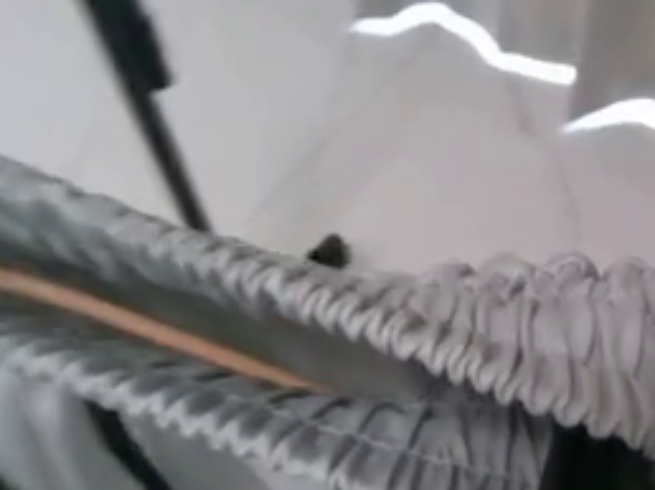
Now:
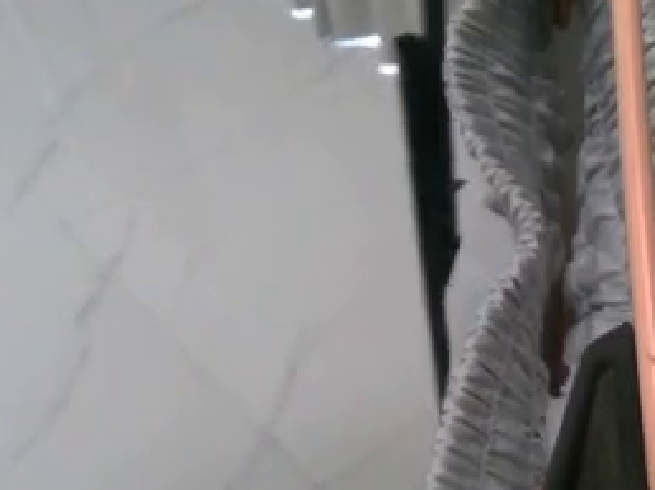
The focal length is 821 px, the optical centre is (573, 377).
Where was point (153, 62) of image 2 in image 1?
out of view
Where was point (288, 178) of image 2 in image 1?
out of view
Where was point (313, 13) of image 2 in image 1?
out of view
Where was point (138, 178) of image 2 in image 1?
out of view
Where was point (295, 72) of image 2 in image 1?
out of view
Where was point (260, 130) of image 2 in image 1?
out of view
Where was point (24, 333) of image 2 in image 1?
out of view
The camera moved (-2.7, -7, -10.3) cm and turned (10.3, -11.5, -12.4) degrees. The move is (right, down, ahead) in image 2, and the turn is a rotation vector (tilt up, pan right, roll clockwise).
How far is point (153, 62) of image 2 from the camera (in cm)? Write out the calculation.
Same point in image 1: out of view, so can't triangulate
Depth ≈ 184.9 cm
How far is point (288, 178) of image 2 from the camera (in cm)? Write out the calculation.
Same point in image 1: out of view, so can't triangulate
Depth ≈ 164.6 cm
